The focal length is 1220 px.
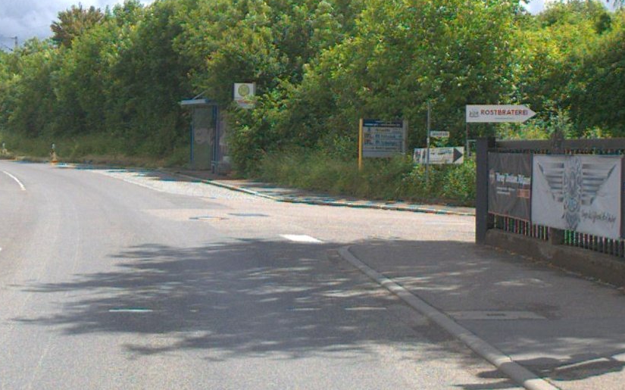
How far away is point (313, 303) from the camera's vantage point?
1119 centimetres

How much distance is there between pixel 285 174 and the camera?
42011 mm

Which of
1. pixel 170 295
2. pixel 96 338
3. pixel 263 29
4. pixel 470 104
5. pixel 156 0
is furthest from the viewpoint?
pixel 156 0

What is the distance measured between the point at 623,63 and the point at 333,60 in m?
8.65

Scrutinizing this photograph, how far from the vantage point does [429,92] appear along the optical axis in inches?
1375

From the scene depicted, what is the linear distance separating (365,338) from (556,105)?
29.1 m

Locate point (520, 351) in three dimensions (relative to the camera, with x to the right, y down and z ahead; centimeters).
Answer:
(143, 102, 856)

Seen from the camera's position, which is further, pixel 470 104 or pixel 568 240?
pixel 470 104

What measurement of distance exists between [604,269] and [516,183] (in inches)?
138

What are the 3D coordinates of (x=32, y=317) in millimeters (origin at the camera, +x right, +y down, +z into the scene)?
(-2362, 989, 10250)

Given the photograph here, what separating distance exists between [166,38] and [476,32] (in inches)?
1063

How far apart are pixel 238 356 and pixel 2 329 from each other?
218 cm

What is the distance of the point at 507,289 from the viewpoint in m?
11.9

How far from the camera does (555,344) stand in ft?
28.9

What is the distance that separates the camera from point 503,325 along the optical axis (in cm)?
966

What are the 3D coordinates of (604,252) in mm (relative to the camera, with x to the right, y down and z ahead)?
(3088, 577, 13238)

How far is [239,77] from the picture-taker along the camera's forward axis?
1816 inches

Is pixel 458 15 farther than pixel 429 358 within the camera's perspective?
Yes

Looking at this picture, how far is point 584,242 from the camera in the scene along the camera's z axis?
14.6 m

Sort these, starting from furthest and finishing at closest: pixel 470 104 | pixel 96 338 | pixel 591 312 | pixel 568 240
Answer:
pixel 470 104 > pixel 568 240 > pixel 591 312 > pixel 96 338

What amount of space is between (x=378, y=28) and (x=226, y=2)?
1858 cm

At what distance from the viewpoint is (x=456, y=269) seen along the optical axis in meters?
13.7

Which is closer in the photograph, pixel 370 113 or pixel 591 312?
pixel 591 312
